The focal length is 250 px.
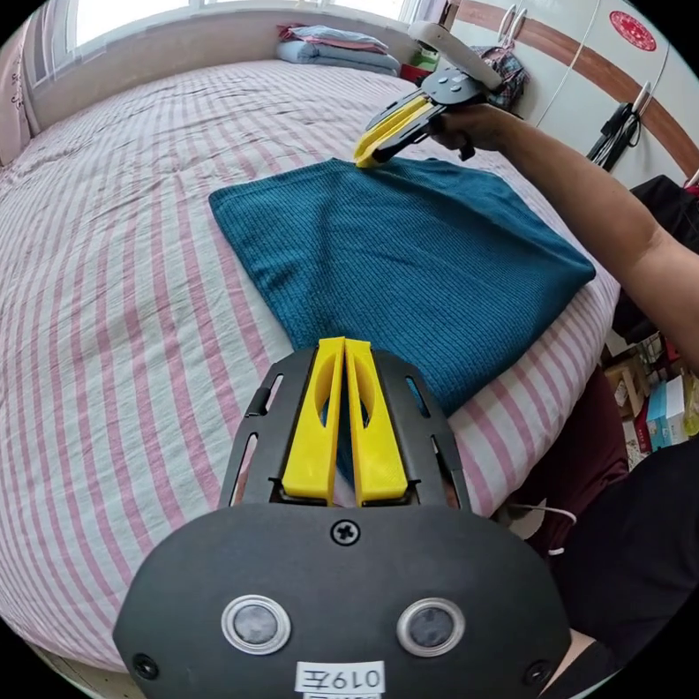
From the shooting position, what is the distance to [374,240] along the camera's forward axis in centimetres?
27.1

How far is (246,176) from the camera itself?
304 mm

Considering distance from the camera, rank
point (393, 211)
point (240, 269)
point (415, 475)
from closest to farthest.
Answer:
point (415, 475), point (240, 269), point (393, 211)

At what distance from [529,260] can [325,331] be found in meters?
0.33

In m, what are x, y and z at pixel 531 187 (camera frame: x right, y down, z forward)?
(0.542, -0.465, 0.513)

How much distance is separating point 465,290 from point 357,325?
136 mm

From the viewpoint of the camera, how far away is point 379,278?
0.25 meters

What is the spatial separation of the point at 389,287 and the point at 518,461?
230mm

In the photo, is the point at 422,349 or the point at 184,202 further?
the point at 184,202

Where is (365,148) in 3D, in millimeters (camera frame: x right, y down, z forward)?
(28, -298, 297)

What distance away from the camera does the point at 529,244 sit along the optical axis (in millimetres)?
326

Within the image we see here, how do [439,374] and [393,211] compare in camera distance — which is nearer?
[439,374]

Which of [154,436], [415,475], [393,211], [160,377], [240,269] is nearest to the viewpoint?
[415,475]

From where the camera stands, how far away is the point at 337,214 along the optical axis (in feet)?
0.92

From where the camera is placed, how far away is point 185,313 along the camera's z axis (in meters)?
0.21

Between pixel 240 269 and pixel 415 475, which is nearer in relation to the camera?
pixel 415 475

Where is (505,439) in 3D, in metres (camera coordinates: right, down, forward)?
(0.157, 0.092, 0.212)

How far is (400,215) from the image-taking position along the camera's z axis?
0.956ft

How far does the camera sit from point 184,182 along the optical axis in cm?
28.2

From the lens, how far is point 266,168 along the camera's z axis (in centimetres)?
31.4

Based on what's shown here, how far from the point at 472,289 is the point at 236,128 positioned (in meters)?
0.57

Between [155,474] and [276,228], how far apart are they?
0.27 meters

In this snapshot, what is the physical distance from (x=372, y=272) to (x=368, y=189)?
0.15 metres
